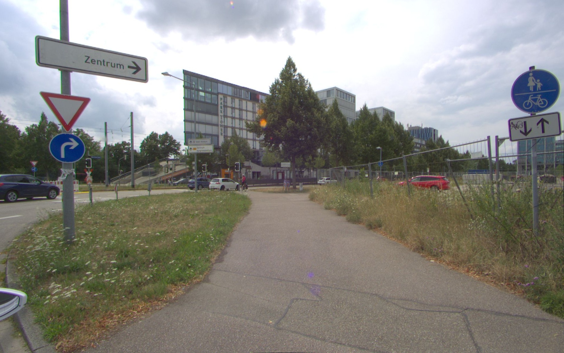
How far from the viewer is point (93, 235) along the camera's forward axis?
657 cm

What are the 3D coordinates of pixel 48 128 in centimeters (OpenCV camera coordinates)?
(-4011, -873, 4948)

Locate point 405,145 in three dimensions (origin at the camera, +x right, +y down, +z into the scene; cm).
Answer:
(2295, -646, 5378)

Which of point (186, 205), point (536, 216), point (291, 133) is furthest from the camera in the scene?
point (291, 133)

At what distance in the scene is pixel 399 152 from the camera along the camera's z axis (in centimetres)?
5261

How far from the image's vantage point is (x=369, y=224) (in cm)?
776

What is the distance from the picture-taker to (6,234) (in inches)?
302

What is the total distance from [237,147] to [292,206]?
149 feet

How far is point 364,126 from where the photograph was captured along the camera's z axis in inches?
1882

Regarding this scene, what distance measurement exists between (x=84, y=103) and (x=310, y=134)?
2890 cm

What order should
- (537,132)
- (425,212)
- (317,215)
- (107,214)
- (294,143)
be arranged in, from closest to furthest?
(537,132), (425,212), (107,214), (317,215), (294,143)

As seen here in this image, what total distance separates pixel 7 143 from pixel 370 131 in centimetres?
6354

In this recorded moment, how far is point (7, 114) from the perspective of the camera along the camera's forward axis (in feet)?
170

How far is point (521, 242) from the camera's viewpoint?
372 cm

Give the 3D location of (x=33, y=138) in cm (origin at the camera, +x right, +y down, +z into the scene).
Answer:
(-4265, -717, 4943)

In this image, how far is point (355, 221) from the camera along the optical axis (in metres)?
8.80

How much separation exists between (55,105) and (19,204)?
1326cm

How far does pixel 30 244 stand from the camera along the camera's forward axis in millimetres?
5968

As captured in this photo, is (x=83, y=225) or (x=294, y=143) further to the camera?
(x=294, y=143)

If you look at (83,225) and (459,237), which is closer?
(459,237)

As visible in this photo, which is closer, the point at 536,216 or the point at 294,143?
the point at 536,216

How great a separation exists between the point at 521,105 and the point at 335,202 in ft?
29.8

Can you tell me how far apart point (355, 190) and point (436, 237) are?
25.1 feet
